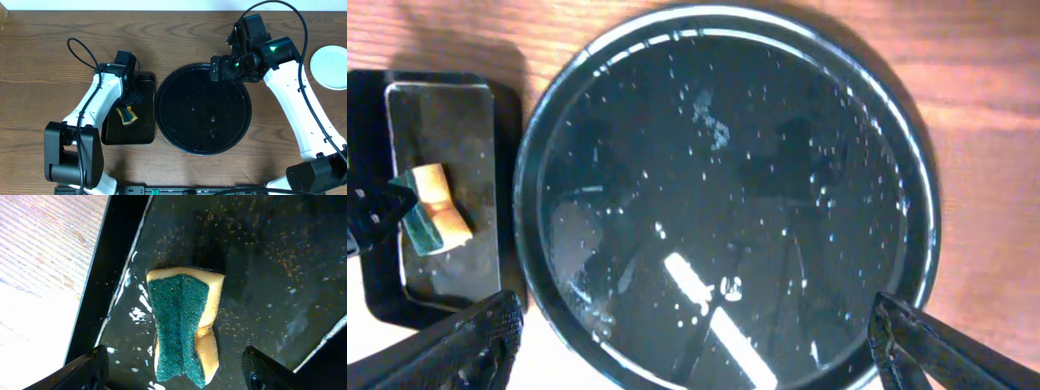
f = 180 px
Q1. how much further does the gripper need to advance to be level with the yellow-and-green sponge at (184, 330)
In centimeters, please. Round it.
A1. 2 cm.

